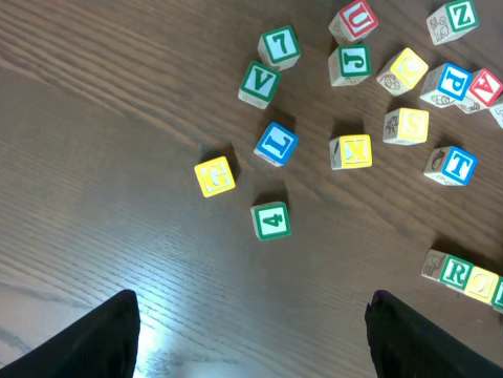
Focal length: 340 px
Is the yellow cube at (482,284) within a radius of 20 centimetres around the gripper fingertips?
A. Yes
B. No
B. No
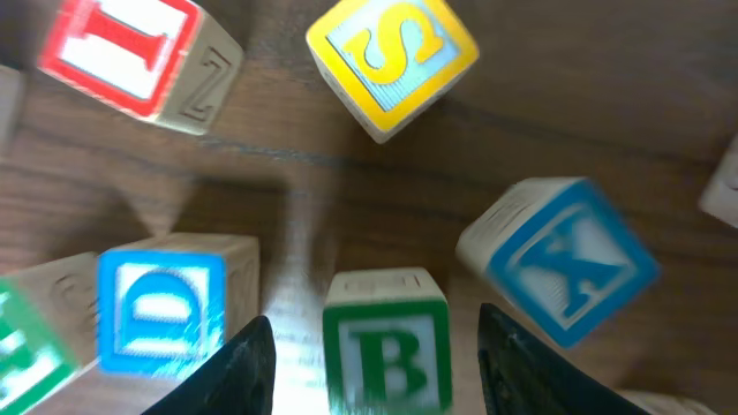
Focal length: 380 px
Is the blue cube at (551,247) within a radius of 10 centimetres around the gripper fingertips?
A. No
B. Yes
B. Yes
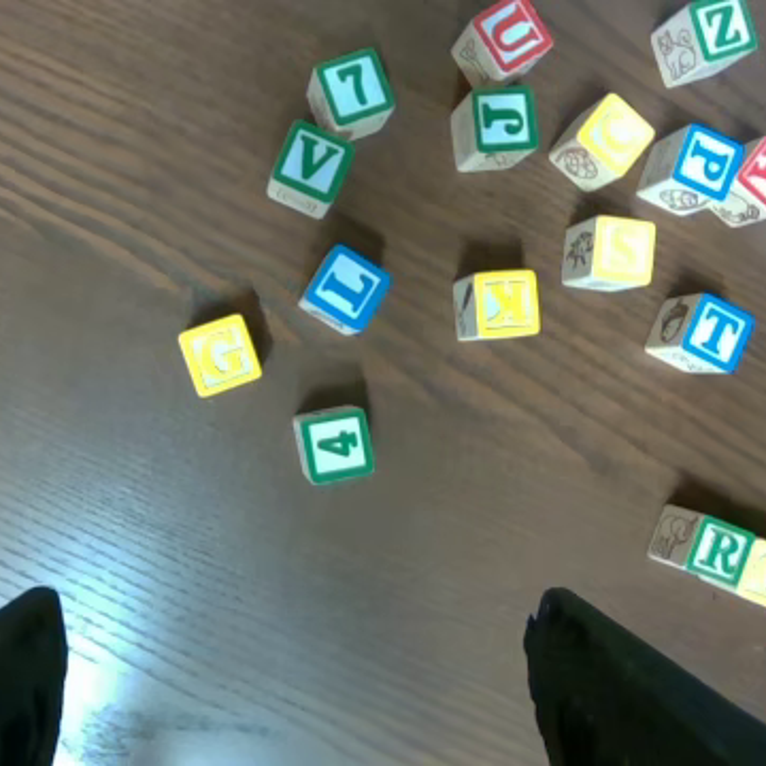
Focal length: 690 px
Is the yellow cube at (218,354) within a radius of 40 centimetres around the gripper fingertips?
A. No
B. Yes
B. Yes
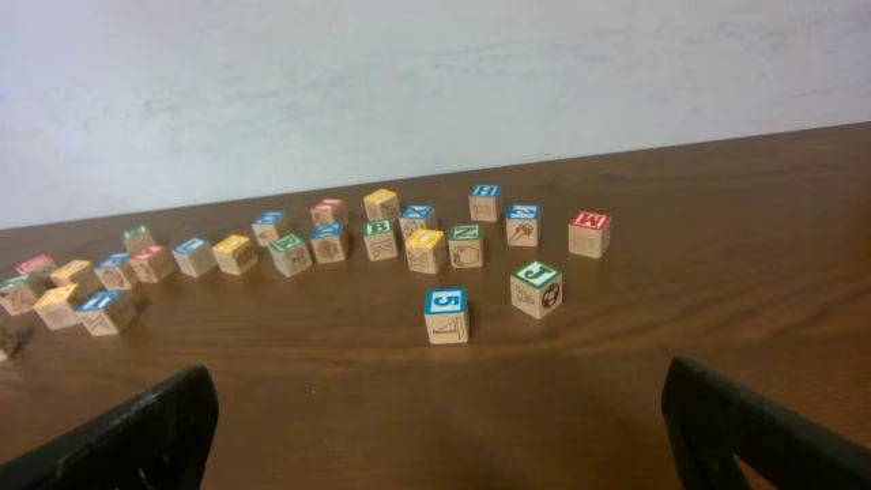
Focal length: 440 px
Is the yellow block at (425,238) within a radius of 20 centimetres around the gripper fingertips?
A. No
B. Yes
A. No
